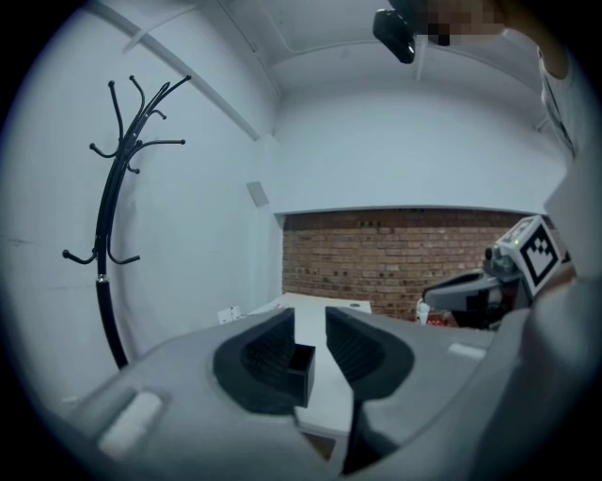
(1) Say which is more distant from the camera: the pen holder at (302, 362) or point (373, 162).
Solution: point (373, 162)
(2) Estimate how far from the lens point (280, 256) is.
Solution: 127.2 cm
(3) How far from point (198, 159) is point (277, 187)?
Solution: 66.8 cm
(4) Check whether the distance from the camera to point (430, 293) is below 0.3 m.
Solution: yes
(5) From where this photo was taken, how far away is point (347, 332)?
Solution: 7.4 cm
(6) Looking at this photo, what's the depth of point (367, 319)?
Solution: 7.4 cm
